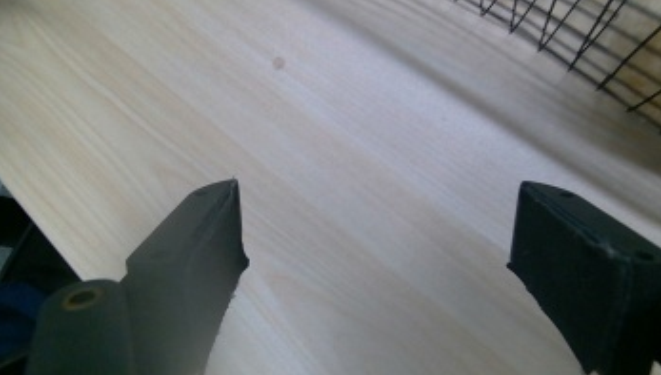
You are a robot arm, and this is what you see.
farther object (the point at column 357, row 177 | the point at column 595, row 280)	The point at column 357, row 177
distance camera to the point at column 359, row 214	174 millimetres
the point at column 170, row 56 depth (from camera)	219 millimetres
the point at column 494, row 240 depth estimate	155 millimetres
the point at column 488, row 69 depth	163 millimetres
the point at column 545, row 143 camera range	153 millimetres
